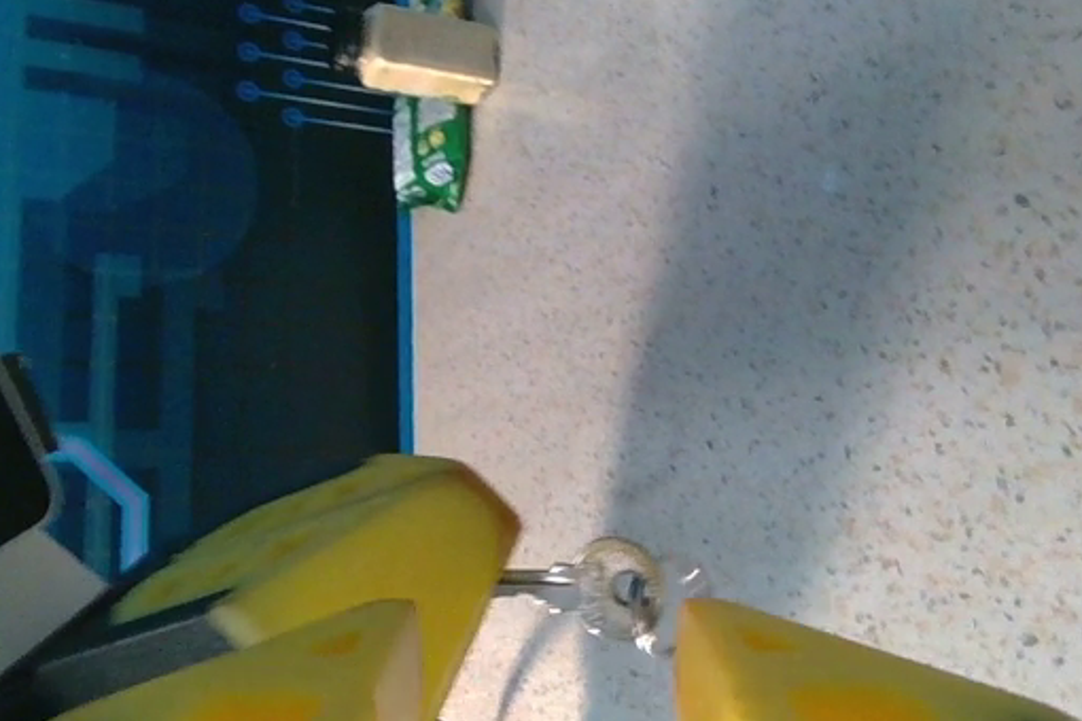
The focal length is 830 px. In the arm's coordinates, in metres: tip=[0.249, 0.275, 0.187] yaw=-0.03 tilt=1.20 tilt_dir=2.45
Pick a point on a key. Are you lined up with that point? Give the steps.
Key: at (607, 588)
Going straight down, the gripper lands: right of the image
Error right in the image ≈ -0.027 m
Error up in the image ≈ 0.001 m
Image right, in the arm's axes = (cos(yaw), sin(yaw)) = (cos(-0.03), sin(-0.03)) = (1.000, -0.030)
Image up, in the arm's axes = (-sin(yaw), cos(yaw)) = (0.030, 1.000)
Move = error right × image right + error up × image up = -0.027 × (1.000, -0.030) + 0.001 × (0.030, 1.000) = (-0.027, 0.002) m
New position = tip + move = (0.249, 0.275) + (-0.027, 0.002) = (0.222, 0.277) m
Length of the move = √((-0.027)² + 0.002²) = 0.027 m
Lined up (within 0.02 m)? 0.027 ≥ 0.02, so no
